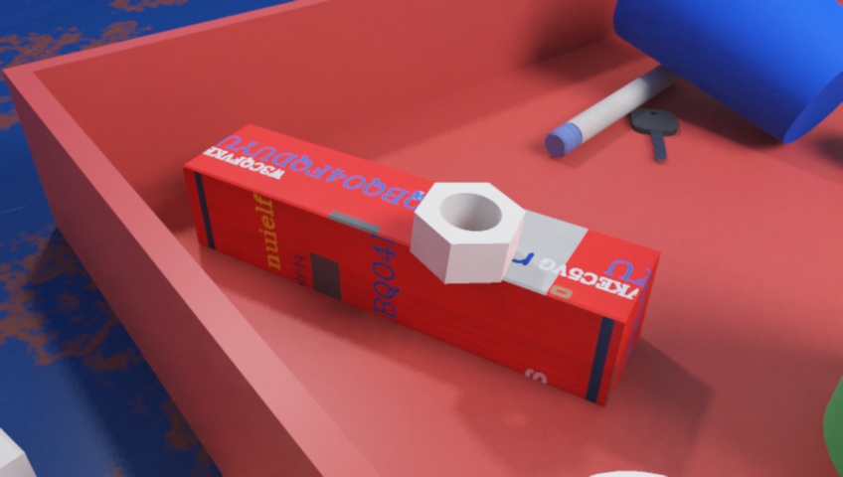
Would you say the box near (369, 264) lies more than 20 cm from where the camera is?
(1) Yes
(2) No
(1)

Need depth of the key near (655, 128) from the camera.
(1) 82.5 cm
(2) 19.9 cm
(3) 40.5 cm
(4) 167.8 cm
(3)

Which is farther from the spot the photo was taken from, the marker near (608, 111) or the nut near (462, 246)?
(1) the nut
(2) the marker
(2)

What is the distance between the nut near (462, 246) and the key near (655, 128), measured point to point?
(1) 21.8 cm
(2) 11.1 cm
(1)

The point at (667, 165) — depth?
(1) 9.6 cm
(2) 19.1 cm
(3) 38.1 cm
(3)

